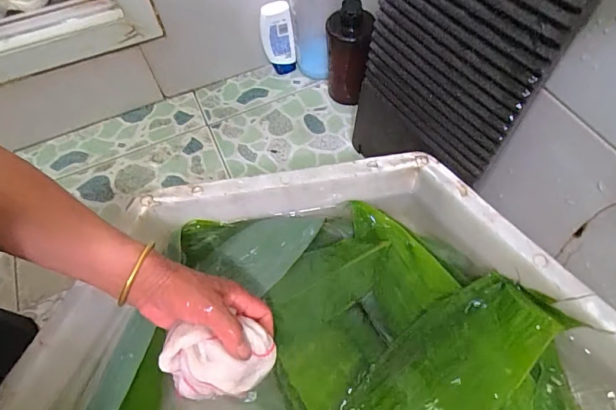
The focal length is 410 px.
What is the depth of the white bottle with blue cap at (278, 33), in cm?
66.9
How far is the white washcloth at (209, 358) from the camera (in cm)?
36.3
